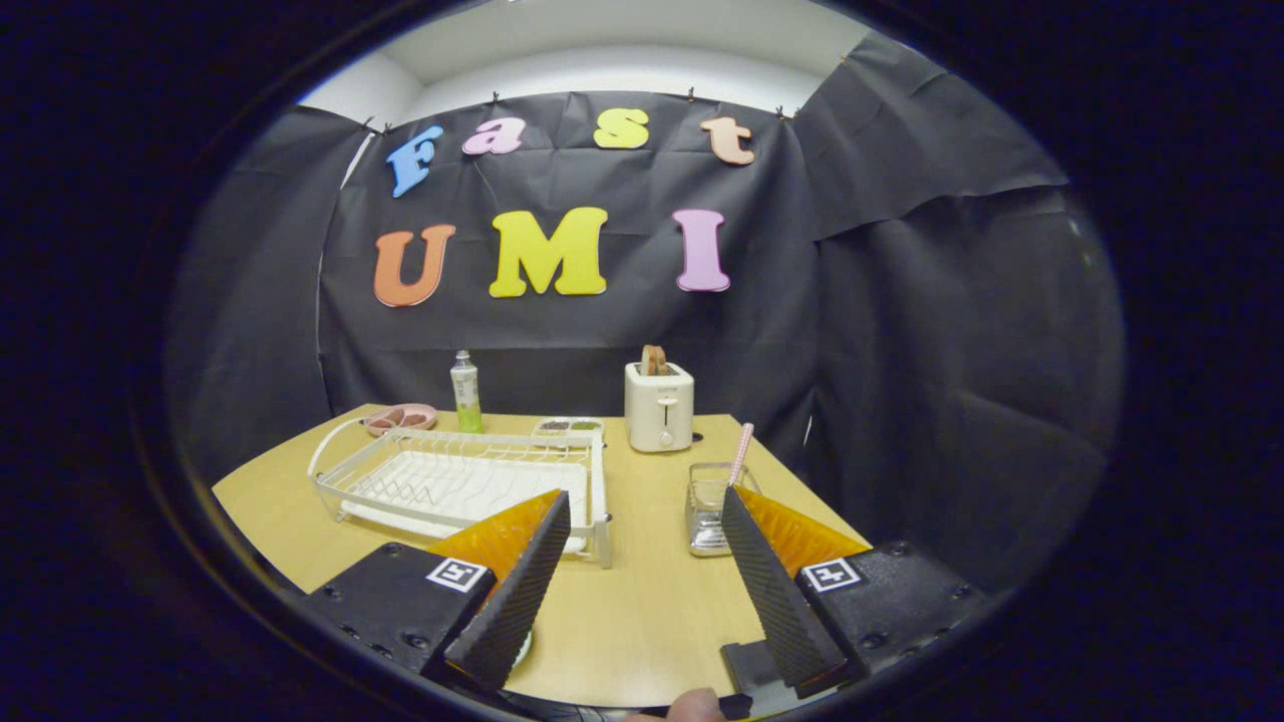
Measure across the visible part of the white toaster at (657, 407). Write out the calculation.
True size ≈ 12.7 cm
Endpoints: (625, 407), (692, 407)
Size in pixels = 692 - 625 = 67 px
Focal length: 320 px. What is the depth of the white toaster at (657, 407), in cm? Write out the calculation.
Depth = focal length * true size / size in pixels = 320 * 12.7 / 67 = 60.7 cm
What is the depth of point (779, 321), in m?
0.99
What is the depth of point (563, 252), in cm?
85.2
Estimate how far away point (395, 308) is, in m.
0.76
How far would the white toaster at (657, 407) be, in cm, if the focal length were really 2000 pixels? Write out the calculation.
Depth = focal length * true size / size in pixels = 2000 * 12.7 / 67 = 379.1 cm
